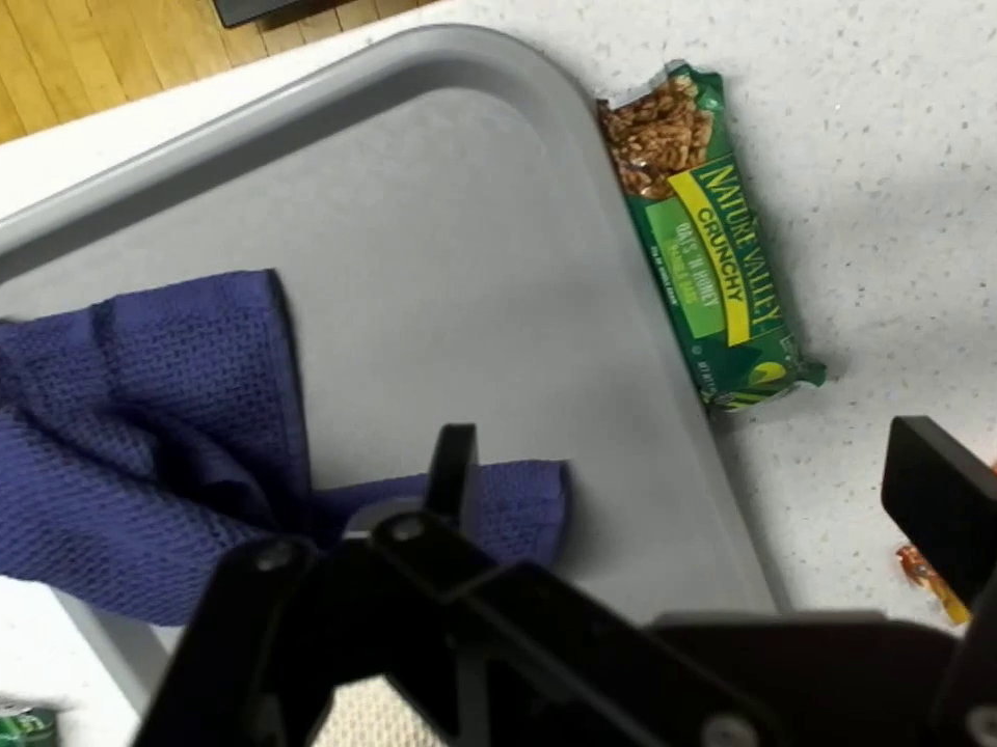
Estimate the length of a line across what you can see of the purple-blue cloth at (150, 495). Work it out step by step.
Actual span ≈ 13.7 cm
Edge pixels: (114, 298), (175, 625)
Span in pixels = √((175 − 114)² + (625 − 298)²) = 333 px
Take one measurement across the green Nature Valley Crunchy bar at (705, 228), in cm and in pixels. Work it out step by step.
Actual span ≈ 12.6 cm
Edge pixels: (653, 82), (766, 399)
Span in pixels = √((766 − 653)² + (399 − 82)²) = 337 px
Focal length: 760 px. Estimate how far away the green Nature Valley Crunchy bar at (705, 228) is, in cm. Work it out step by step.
Distance from the camera = focal length × actual span ÷ span in pixels = 760 × 12.6 ÷ 337 = 28.4 cm
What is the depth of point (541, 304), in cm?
30.3
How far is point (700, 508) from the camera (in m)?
0.326
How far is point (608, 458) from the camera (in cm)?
32.2
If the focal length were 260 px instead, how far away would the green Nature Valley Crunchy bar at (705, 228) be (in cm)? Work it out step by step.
Distance from the camera = focal length × actual span ÷ span in pixels = 260 × 12.6 ÷ 337 = 9.7 cm
